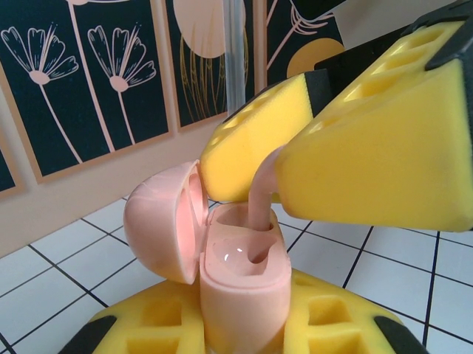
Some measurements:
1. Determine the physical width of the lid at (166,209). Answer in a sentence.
I'd put it at 2.3 cm.
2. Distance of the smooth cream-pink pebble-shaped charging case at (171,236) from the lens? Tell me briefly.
Around 6.7 cm.
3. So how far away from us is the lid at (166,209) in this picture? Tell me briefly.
Roughly 6.7 cm.
